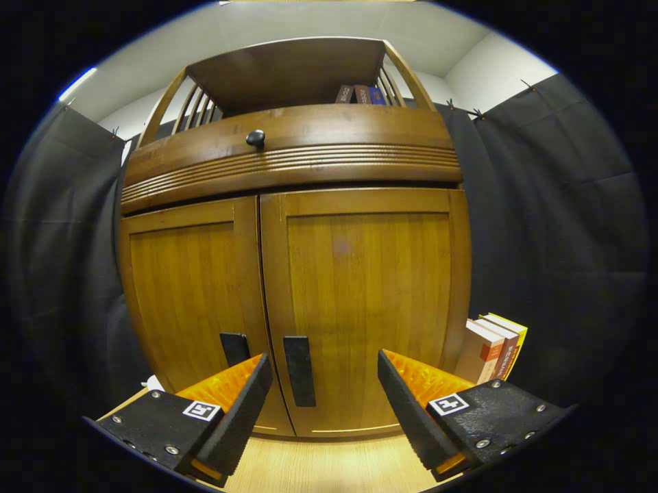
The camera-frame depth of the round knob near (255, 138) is 26 cm.
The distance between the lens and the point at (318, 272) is 28 cm.
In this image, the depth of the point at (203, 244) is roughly 28 cm.
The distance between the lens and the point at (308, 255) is 28 cm.
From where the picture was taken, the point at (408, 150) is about 27 cm away.
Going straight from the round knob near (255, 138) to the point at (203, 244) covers 19 cm.
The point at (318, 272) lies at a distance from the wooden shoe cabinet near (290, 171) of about 16 cm.
